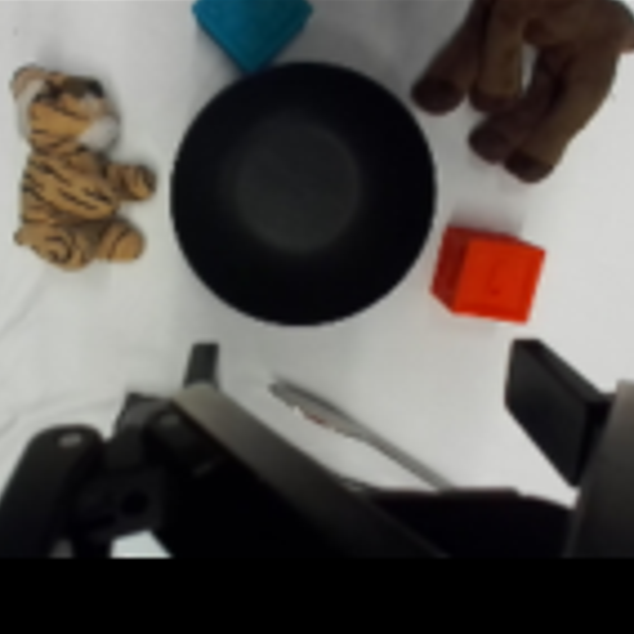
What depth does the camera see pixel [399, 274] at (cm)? About 37.8 cm.
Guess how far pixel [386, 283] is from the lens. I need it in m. It's 0.380 m away.
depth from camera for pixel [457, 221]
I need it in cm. It's 43.3 cm away.
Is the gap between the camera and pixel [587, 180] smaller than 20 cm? Nope
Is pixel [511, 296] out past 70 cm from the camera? Nope
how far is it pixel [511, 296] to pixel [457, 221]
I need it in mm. ~72 mm
